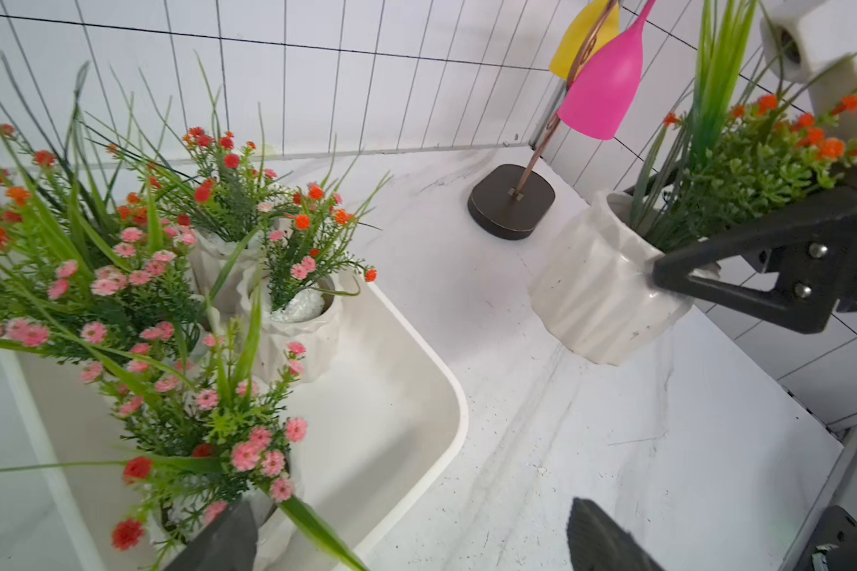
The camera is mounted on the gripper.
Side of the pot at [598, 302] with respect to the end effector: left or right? Right
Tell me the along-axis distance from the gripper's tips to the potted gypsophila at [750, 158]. About 139 millimetres
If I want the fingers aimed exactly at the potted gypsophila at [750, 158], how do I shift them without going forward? 176 millimetres right, 65 millimetres up
